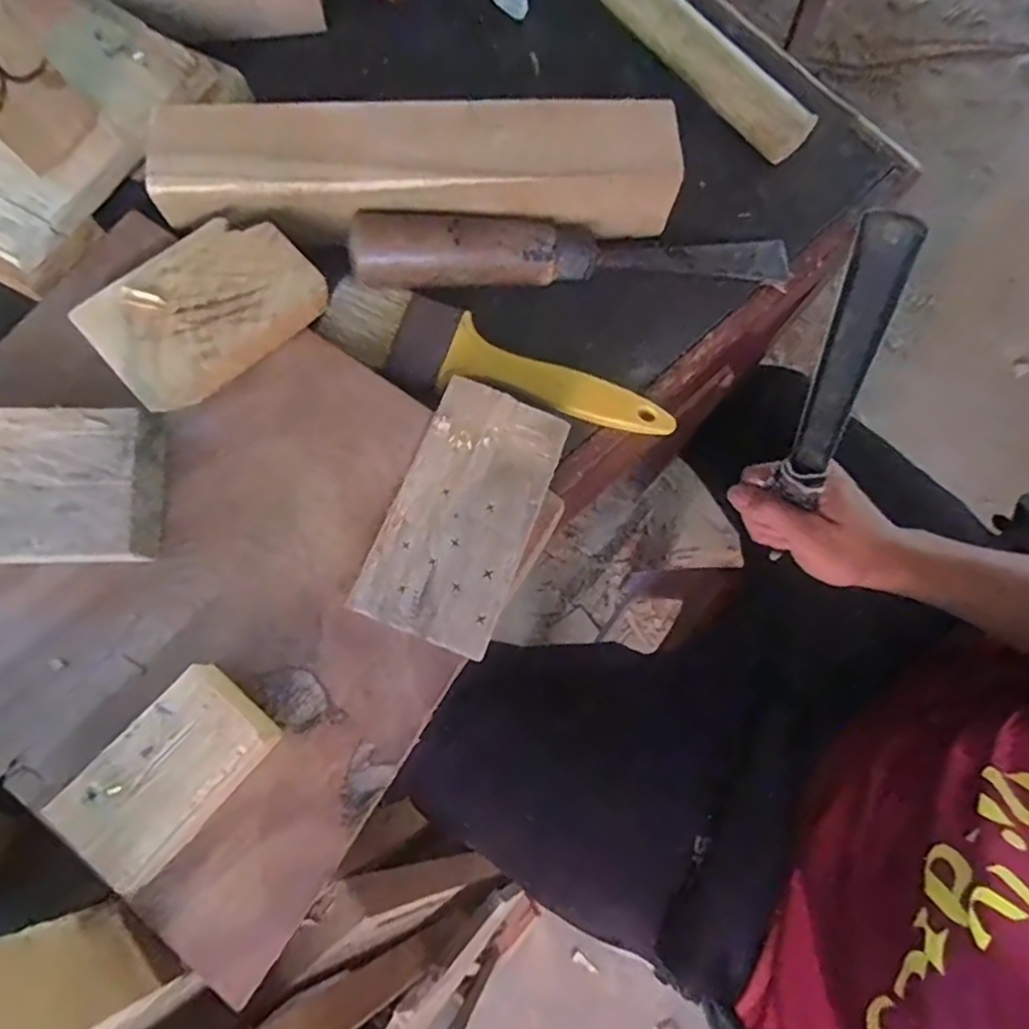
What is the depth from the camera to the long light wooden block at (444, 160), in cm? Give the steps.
Edge pixels: (143, 166), (683, 166)
Actual size across the line of sight ≈ 25.6 cm
Apparent size = 683 − 143 = 540 px
Focal length ≈ 640 px
Distance = focal length × actual size ÷ apparent size = 640 × 25.6 ÷ 540 = 30.3 cm
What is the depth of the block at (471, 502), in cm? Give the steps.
Edge pixels: (513, 397), (409, 634)
Actual size across the line of sight ≈ 11.2 cm
Apparent size = √((513 − 409)² + (634 − 397)²) = 259 px
Distance = focal length × actual size ÷ apparent size = 640 × 11.2 ÷ 259 = 27.7 cm
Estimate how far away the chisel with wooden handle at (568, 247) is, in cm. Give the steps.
Edge pixels: (349, 250), (787, 250)
Actual size across the line of sight ≈ 21.8 cm
Apparent size = 787 − 349 = 438 px
Distance = focal length × actual size ÷ apparent size = 640 × 21.8 ÷ 438 = 31.9 cm
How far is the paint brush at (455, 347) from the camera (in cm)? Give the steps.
Edge pixels: (323, 312), (676, 429)
Actual size across the line of sight ≈ 18.2 cm
Apparent size = √((676 − 323)² + (429 − 312)²) = 372 px
Distance = focal length × actual size ÷ apparent size = 640 × 18.2 ÷ 372 = 31.3 cm
